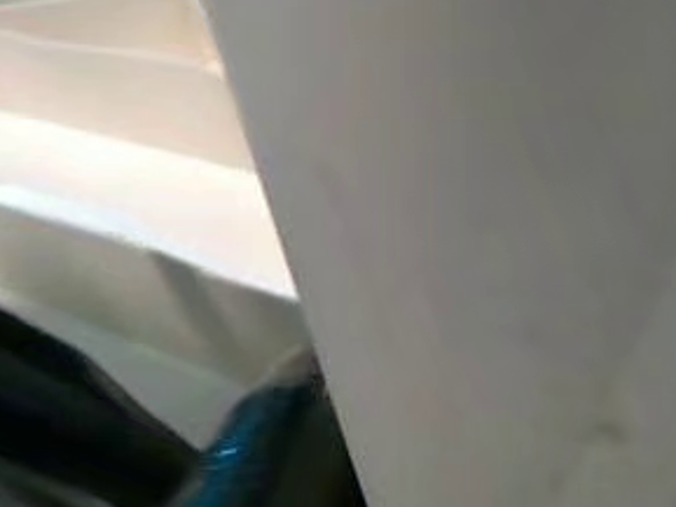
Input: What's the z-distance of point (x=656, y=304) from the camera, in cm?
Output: approximately 4.9 centimetres
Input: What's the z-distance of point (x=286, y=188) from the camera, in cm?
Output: approximately 5.6 centimetres
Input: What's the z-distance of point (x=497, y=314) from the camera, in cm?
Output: approximately 5.1 centimetres
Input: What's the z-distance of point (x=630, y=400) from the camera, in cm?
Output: approximately 5.1 centimetres
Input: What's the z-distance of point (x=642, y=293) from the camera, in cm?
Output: approximately 4.9 centimetres
